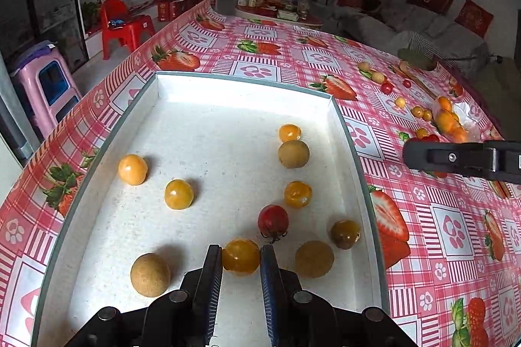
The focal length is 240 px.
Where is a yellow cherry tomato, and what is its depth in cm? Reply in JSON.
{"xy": [241, 256], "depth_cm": 11.4}
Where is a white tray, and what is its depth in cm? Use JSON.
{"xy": [159, 84], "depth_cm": 24.3}
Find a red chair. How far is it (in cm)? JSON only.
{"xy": [125, 27], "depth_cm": 131.5}
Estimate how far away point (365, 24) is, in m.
1.699
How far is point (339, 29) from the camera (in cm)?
256.4
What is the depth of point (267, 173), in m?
0.202
